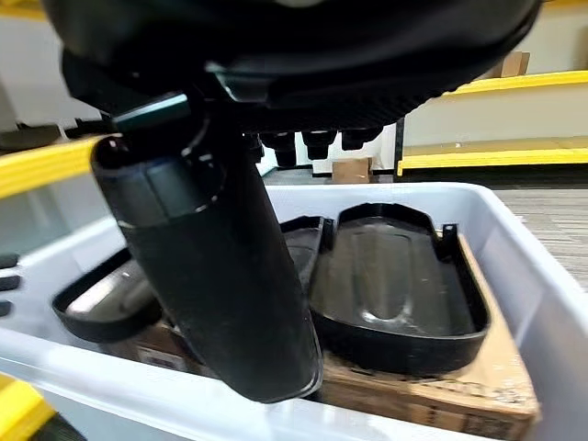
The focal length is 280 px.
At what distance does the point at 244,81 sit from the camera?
0.052 metres

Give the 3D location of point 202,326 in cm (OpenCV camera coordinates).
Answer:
(-2.2, 2.4, 6.8)

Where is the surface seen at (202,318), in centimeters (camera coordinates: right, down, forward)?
(-2.2, 2.2, 6.7)

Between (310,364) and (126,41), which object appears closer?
(126,41)

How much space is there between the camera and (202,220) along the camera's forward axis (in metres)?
0.057

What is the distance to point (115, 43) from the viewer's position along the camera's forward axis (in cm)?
4.4

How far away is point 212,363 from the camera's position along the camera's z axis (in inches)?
3.01

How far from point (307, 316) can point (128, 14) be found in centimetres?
7.8

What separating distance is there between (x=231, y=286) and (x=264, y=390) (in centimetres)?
4.1

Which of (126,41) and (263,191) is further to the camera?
(263,191)

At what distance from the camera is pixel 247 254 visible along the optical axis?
0.206 ft

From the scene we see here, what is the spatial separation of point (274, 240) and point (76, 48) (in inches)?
2.01

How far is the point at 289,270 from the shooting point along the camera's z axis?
76 millimetres

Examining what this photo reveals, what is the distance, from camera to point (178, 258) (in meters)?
0.059

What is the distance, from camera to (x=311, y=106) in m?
0.060

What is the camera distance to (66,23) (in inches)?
1.67

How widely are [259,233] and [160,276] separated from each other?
0.078 feet

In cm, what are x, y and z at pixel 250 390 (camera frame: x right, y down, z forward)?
(-1.3, 4.9, 8.4)

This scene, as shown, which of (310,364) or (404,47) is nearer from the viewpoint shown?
(404,47)

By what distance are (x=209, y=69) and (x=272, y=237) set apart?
0.037m
